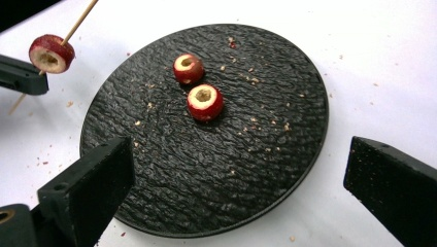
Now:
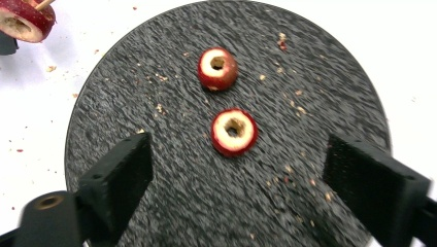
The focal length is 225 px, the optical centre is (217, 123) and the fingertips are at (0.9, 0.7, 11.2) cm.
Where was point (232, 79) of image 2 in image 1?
[199, 71]
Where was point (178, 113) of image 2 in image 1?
[165, 105]
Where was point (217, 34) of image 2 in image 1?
[186, 50]
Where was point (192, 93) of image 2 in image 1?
[173, 90]
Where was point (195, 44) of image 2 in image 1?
[171, 60]
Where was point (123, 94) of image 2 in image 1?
[122, 101]
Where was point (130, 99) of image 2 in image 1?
[128, 104]
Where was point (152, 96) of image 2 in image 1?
[143, 99]
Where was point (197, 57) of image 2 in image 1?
[172, 64]
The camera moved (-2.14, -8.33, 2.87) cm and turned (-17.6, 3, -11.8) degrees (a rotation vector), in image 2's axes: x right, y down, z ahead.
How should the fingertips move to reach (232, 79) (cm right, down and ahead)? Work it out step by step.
Match in image 1: (199, 71)
Lens distortion: small
With the camera's turn undone = (199, 71) rotated by (17.6, -3, 11.8) degrees = (204, -15)
Disparity in y = -15 − 79 = -94 px
Pixels from centre = -15 − 123 = -138 px
Depth = (focal length × move down − pixels from centre × move ahead) ÷ disparity = (225 × (-8.33) − (-138) × 2.87) ÷ (-94) = (-1874.25 − (-396.06)) ÷ (-94) = -1478.19 ÷ (-94) = 15.7 cm
Right of the camera = (x − centre x) × depth ÷ focal length = (232 − 217) × 15.7 ÷ 225 = 1.0 cm
Down from the camera = (y − centre y) × depth ÷ focal length = (79 − 123) × 15.7 ÷ 225 = -3.1 cm
Offset = (right, down, depth) − fingertips = (1.0, -3.1, 15.7) − (0.9, 0.7, 11.2) = (0.1, -3.8, 4.5) cm
Between the fingers? no
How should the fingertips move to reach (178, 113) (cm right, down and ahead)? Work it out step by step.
Match in image 1: (165, 105)
Lens distortion: small
With the camera's turn undone = (165, 105) rotated by (17.6, -3, 11.8) degrees = (160, 18)
Disparity in y = 18 − 113 = -95 px
Pixels from centre = 18 − 123 = -105 px
Depth = (focal length × move down − pixels from centre × move ahead) ÷ disparity = (225 × (-8.33) − (-105) × 2.87) ÷ (-95) = (-1874.25 − (-301.35)) ÷ (-95) = -1572.9 ÷ (-95) = 16.6 cm
Right of the camera = (x − centre x) × depth ÷ focal length = (178 − 217) × 16.6 ÷ 225 = -2.9 cm
Down from the camera = (y − centre y) × depth ÷ focal length = (113 − 123) × 16.6 ÷ 225 = -0.7 cm
Offset = (right, down, depth) − fingertips = (-2.9, -0.7, 16.6) − (0.9, 0.7, 11.2) = (-3.8, -1.4, 5.4) cm
Between the fingers? no
